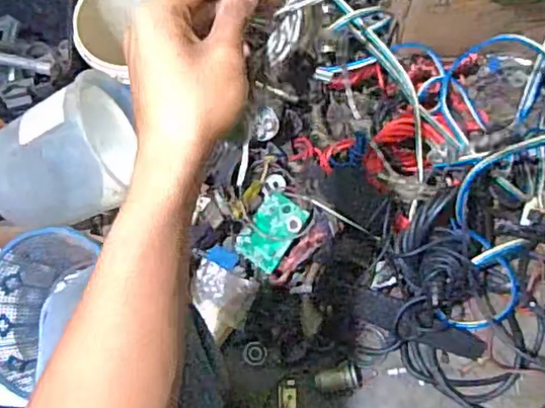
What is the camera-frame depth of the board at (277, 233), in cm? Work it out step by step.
Edge pixels: (294, 198), (249, 264)
True size across the line of sight ≈ 11.2 cm
Size in pixels = √((294 - 249)² + (264 - 198)²) = 80 px
Focal length ≈ 590 px
Distance from the camera = focal length × true size / size in pixels = 590 × 11.2 / 80 = 82.6 cm
